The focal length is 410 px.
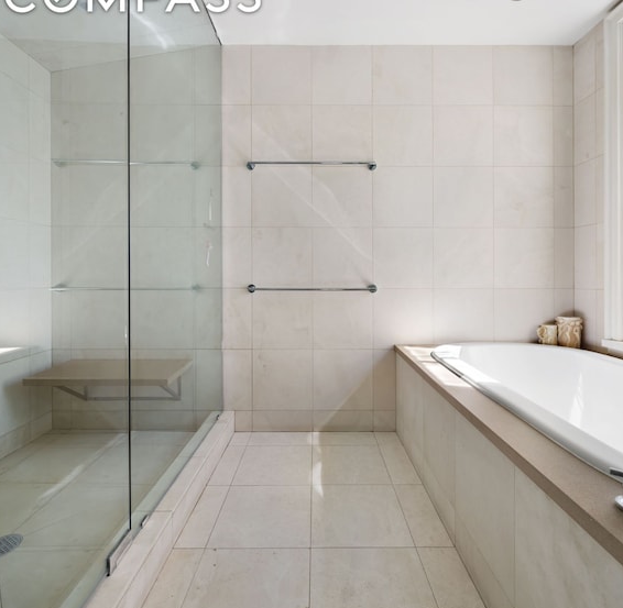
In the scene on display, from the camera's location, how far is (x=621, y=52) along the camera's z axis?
1918 millimetres

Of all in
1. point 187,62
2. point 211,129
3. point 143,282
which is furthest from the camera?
point 211,129

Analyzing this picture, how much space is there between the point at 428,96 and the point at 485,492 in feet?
6.76

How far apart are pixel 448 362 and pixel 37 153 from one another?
157 cm

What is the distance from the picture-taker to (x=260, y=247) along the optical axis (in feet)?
7.63

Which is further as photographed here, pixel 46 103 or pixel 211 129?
pixel 211 129

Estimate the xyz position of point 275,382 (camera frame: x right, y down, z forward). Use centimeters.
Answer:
(-20, 45, 237)

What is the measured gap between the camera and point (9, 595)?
73 centimetres

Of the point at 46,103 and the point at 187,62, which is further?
the point at 187,62

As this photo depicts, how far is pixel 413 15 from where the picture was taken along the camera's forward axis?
2.00 meters

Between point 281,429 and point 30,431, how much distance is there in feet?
5.62

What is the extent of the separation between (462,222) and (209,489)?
6.17ft

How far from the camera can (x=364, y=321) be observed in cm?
234

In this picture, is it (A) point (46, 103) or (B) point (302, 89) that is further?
(B) point (302, 89)

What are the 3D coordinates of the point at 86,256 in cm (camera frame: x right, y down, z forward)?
(-52, -11, 95)

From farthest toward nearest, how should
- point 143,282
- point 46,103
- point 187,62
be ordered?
point 187,62 → point 143,282 → point 46,103

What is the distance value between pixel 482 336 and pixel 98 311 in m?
2.01

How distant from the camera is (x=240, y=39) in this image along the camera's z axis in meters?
2.23

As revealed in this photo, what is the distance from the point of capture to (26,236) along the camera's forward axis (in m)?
0.75

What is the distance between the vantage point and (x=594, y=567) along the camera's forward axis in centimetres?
67

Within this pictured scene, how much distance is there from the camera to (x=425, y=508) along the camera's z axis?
1.60 metres

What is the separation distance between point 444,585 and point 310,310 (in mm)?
1436

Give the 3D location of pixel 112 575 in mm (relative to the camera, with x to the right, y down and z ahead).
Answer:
(-506, 693, 1085)
